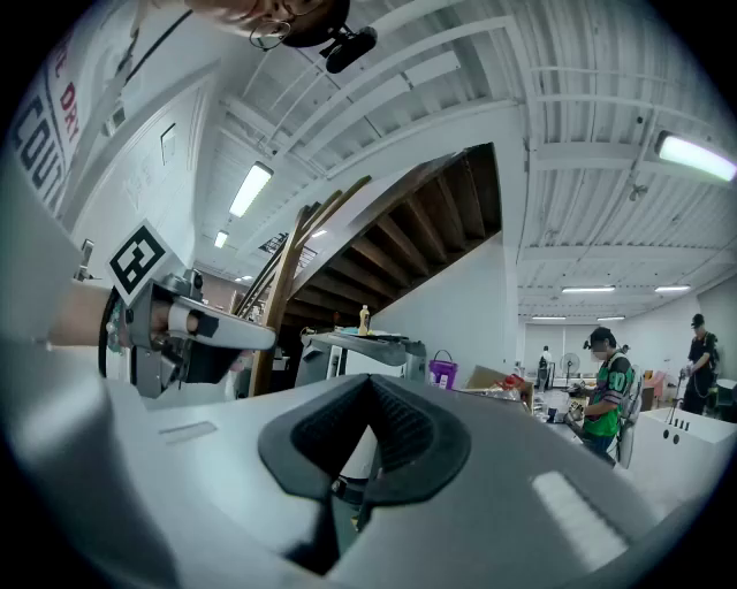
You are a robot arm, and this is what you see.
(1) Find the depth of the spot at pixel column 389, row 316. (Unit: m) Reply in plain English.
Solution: It's about 2.38 meters away.
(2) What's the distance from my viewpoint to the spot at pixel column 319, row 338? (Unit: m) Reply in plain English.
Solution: It's 1.09 meters away.
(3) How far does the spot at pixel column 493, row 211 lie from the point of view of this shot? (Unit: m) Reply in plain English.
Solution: Roughly 1.61 meters.
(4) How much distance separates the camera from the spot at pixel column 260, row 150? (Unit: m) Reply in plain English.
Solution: Close to 1.08 meters.
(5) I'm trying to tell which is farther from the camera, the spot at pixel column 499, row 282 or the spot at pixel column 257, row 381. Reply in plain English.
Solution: Looks like the spot at pixel column 499, row 282.
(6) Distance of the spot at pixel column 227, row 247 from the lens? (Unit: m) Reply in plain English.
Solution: Roughly 3.73 meters.
